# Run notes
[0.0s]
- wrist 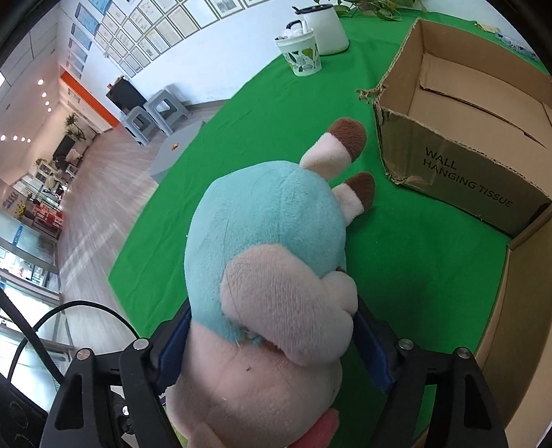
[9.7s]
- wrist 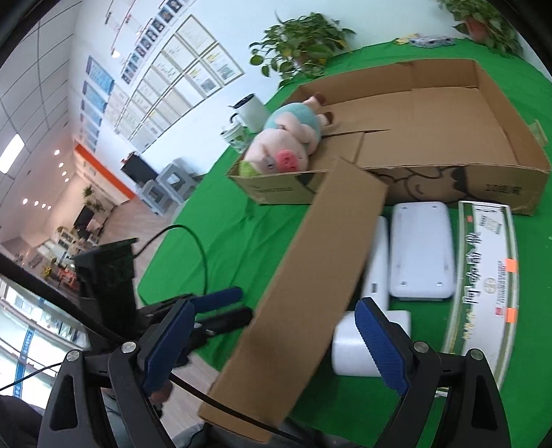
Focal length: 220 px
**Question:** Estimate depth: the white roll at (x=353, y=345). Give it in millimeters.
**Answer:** 144

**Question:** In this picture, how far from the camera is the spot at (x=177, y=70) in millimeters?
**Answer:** 1646

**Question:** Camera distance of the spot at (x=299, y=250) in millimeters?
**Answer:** 173

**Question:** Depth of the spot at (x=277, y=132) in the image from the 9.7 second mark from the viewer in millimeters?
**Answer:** 297

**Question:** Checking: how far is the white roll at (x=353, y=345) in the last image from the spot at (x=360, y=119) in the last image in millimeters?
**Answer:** 377

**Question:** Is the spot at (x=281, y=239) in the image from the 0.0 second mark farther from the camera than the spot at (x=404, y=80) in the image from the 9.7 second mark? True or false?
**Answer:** false

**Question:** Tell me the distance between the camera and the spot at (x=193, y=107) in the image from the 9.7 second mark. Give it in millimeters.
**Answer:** 2043

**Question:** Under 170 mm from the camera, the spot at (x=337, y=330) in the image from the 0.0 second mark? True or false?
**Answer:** true

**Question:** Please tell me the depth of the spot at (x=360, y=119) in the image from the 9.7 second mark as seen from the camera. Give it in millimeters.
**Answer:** 365

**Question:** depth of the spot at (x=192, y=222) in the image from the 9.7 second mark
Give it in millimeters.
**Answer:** 472

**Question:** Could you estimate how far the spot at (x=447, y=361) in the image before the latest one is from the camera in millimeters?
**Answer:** 58

